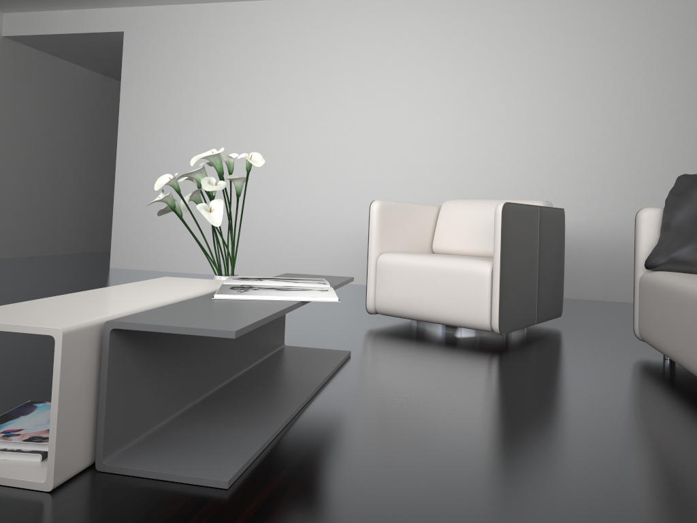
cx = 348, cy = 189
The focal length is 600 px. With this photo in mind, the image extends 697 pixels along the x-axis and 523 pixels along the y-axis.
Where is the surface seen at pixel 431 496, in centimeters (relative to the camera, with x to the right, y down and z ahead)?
(17, 62, 121)

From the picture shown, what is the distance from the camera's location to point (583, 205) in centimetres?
470

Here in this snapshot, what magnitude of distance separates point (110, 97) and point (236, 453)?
24.0 ft

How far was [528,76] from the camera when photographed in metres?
4.86

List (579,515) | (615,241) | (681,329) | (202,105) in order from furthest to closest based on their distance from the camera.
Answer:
(202,105) > (615,241) > (681,329) > (579,515)

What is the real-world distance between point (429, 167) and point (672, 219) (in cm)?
252

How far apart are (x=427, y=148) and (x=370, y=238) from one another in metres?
2.01

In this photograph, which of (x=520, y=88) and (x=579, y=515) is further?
(x=520, y=88)

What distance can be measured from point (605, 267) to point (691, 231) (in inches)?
87.7

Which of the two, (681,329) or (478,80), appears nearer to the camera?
(681,329)

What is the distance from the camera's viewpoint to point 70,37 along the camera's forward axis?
6.05m

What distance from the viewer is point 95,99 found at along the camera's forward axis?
754 centimetres

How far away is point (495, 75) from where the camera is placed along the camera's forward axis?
16.1 feet

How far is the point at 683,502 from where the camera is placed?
4.02 feet

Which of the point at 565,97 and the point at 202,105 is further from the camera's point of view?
the point at 202,105

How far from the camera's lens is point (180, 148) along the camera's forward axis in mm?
5553

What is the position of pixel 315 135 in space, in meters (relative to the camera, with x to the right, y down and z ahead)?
(-0.29, -0.47, 5.25)

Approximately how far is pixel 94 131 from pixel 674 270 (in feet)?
22.5

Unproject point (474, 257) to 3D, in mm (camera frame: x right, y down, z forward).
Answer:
(670, 358, 3181)

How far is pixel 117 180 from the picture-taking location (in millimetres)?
5685

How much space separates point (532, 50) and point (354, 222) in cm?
204

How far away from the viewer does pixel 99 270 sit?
536 cm

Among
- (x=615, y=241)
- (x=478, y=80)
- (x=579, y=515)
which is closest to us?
(x=579, y=515)
